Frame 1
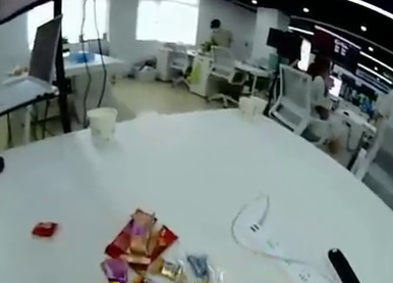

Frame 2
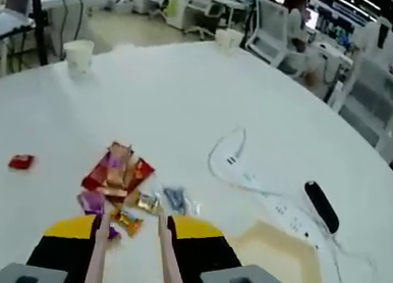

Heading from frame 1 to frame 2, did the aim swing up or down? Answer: down
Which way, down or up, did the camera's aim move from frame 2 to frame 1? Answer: up
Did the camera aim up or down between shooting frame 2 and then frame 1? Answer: up
